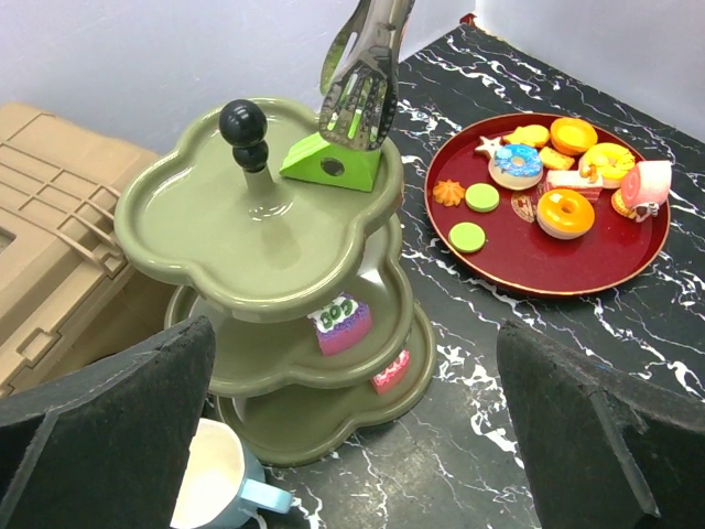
Supposing the image were spun a quarter turn four times, would the light-blue mug lie to the left or right of the purple cake? Return JSON.
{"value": "left"}

With x increasing to the right across the image, is the x-coordinate of the purple cake less than that of the light-blue mug? Return JSON.
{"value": "no"}

In pixel coordinates with the origin at the top-left and y increasing downward, which has the smaller y value: the light-blue mug or the purple cake? Return JSON.
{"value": "the purple cake"}

